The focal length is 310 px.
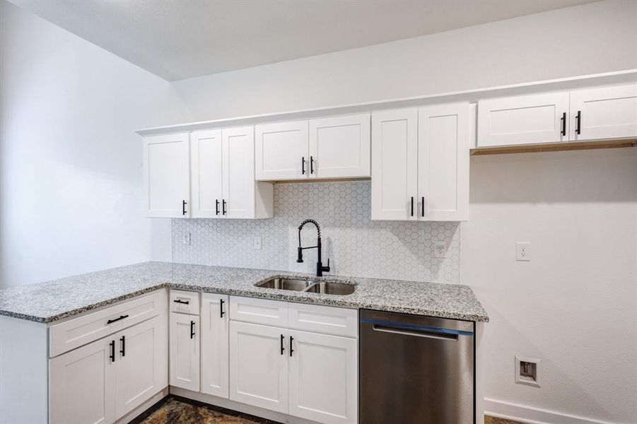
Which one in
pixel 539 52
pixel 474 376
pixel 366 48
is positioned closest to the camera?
pixel 474 376

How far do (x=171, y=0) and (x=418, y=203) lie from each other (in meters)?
2.01

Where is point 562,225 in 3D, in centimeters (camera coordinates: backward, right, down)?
(-203, 162, 9)

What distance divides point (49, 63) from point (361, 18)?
396cm

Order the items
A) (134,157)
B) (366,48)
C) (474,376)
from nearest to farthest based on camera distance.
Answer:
(474,376)
(366,48)
(134,157)

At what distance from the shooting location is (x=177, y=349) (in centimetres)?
232

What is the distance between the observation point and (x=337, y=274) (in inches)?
98.4

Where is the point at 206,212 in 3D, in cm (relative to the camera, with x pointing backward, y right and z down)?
(-259, -95, 0)

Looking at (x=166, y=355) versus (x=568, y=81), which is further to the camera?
(x=166, y=355)

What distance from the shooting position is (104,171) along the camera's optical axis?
3.42 metres

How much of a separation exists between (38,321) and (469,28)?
10.6 ft

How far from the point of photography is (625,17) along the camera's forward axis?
1.89 m

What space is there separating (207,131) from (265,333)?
1680mm

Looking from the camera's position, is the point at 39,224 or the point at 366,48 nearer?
the point at 366,48

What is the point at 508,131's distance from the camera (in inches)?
71.7

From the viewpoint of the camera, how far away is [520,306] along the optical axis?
2123 millimetres

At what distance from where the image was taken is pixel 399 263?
7.68 feet

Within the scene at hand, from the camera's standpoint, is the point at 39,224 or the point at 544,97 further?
the point at 39,224

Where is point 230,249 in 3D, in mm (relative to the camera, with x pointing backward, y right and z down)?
(-2869, -830, 355)

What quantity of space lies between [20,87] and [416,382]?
18.1 ft

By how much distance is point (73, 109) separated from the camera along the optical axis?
3.61m

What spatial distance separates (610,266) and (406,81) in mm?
1848

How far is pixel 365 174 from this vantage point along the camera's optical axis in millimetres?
2119
